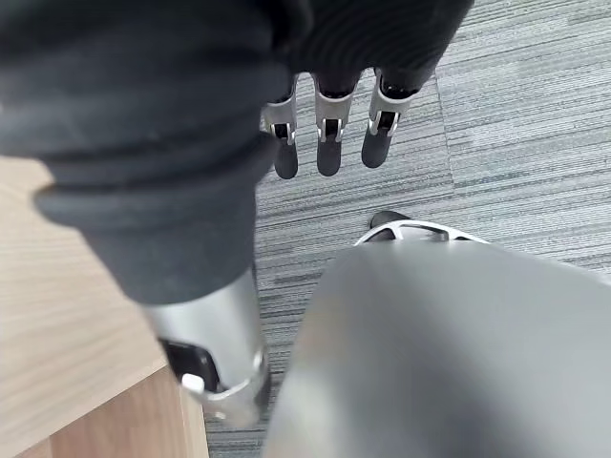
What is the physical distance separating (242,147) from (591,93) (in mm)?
710

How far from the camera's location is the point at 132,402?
598 millimetres

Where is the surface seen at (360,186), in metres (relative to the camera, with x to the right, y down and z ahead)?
(0.126, -0.105, 0.568)

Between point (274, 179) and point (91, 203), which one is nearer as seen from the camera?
point (91, 203)

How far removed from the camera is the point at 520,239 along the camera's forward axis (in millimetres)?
507

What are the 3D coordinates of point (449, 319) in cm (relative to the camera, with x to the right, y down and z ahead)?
(4.8, 2.5, 9.1)

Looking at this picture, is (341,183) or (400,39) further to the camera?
(341,183)

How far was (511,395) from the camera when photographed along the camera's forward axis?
0.292 feet

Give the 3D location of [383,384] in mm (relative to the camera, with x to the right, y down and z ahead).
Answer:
(31, 51, 102)

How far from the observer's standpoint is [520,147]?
50.5 centimetres

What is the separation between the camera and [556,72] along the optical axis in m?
0.491

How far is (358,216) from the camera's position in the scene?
1.867 ft

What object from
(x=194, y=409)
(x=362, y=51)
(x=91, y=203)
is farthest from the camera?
(x=194, y=409)

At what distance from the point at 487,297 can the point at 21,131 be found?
0.124 meters

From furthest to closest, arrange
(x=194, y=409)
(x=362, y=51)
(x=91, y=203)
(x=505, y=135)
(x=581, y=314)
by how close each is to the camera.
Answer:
(x=194, y=409), (x=505, y=135), (x=581, y=314), (x=362, y=51), (x=91, y=203)

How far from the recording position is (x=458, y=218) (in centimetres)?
52.7

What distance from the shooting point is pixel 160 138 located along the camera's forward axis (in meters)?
0.039

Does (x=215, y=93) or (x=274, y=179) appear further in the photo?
(x=274, y=179)

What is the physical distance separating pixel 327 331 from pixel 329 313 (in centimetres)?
2.0

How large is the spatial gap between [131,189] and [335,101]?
11.3 centimetres

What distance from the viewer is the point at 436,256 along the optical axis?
0.136 m

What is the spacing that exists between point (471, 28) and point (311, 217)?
44.7cm

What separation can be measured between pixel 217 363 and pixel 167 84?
0.179 feet
